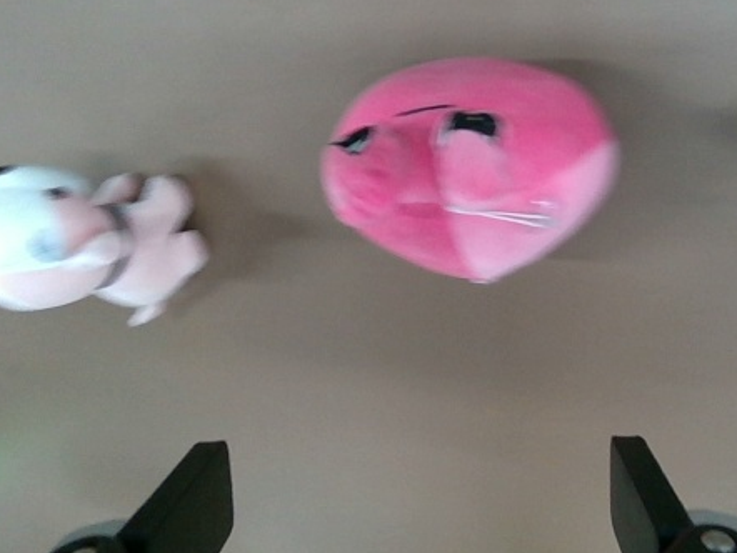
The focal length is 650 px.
Query: How far must the arm move sideways so the gripper is aligned with the pink toy located at (466, 164) (inches)?
Result: right by 0.5 in
Query: After a 8.8 in push forward along its pointing axis, is the end effector still shy of the small pink-and-white plush animal? (yes/no)
Result: yes
Query: left or right of the jaws: the small pink-and-white plush animal
Result: left
Query: distance camera the pink toy located at (466, 164)
I need it in inches.
Result: 12.3 in
